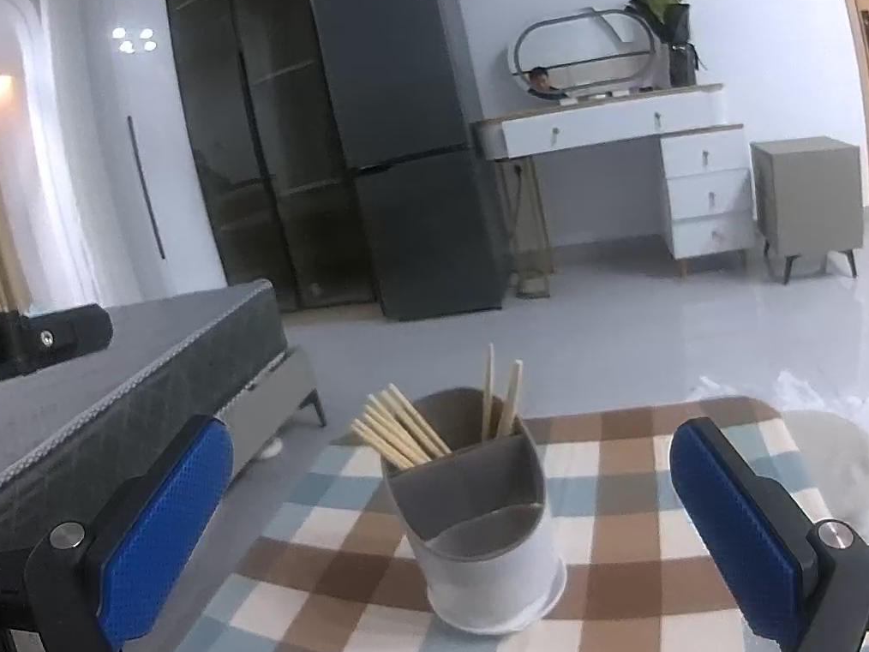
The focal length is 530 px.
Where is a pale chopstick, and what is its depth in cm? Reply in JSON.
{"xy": [509, 404], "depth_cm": 38.1}
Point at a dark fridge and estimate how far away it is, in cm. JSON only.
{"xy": [390, 26], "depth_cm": 178.3}
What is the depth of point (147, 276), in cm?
251.5
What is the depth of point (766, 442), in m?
0.475
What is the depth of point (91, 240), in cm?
230.6
